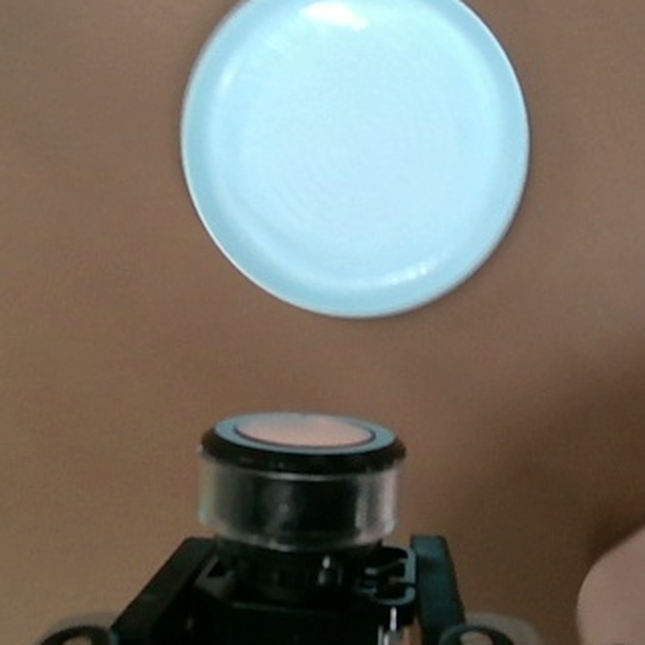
**Not the length, the width: how wide is the blue plate?**
7.5 inches

